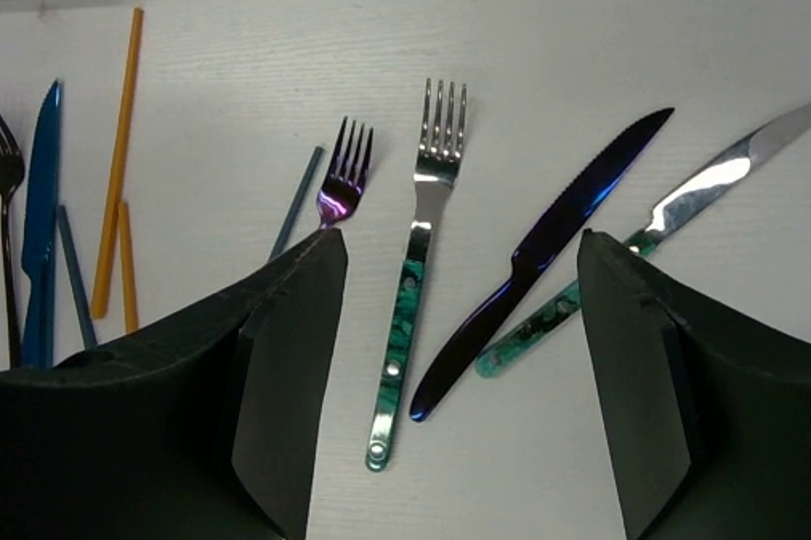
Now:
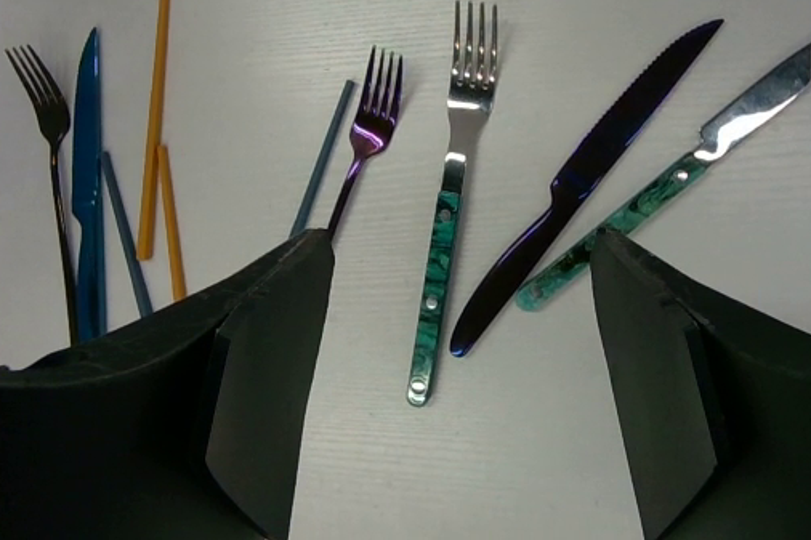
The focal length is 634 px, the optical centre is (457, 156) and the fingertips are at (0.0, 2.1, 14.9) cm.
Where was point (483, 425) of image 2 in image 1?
[440, 489]
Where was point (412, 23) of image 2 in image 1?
[382, 94]
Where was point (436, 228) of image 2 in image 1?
[400, 296]
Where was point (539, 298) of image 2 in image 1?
[497, 366]
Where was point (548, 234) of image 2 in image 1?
[508, 303]
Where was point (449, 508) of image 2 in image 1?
out of view
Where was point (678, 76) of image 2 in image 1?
[632, 157]
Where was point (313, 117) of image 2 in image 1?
[280, 181]
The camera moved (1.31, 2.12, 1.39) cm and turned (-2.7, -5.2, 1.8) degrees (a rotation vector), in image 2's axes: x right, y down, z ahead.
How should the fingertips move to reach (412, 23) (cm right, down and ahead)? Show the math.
Same point in image 1: (382, 94)
Lens distortion: small
Without the rotation = (382, 94) rotated by (2.7, 5.2, -1.8) degrees = (437, 66)
Disparity in y = 66 - 23 = 43 px
Pixels from centre = 66 - 156 = -90 px
Depth = (focal length * move down - pixels from centre * move ahead) / disparity = (634 * 2.12 - (-90) * 1.39) / 43 = (1344.08 - (-125.1)) / 43 = 1469.18 / 43 = 34.2 cm
Right of the camera = (x - centre x) * depth / focal length = (412 - 457) * 34.2 / 634 = -2.4 cm
Down from the camera = (y - centre y) * depth / focal length = (23 - 156) * 34.2 / 634 = -7.2 cm
From the fingertips = (right, down, depth) - fingertips = (-2.4, -7.2, 34.2) - (0.0, 2.1, 14.9) = (-2.4, -9.3, 19.3) cm
Is that point where the fingertips would close? no
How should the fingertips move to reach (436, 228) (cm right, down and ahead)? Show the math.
Same point in image 1: (400, 296)
Lens distortion: small
Without the rotation = (400, 296) rotated by (2.7, 5.2, -1.8) degrees = (462, 265)
Disparity in y = 265 - 228 = 37 px
Pixels from centre = 265 - 156 = 109 px
Depth = (focal length * move down - pixels from centre * move ahead) / disparity = (634 * 2.12 - 109 * 1.39) / 37 = (1344.08 - 151.51) / 37 = 1192.57 / 37 = 32.2 cm
Right of the camera = (x - centre x) * depth / focal length = (436 - 457) * 32.2 / 634 = -1.1 cm
Down from the camera = (y - centre y) * depth / focal length = (228 - 156) * 32.2 / 634 = 3.7 cm
From the fingertips = (right, down, depth) - fingertips = (-1.1, 3.7, 32.2) - (0.0, 2.1, 14.9) = (-1.1, 1.6, 17.3) cm
Is that point where the fingertips would close? no
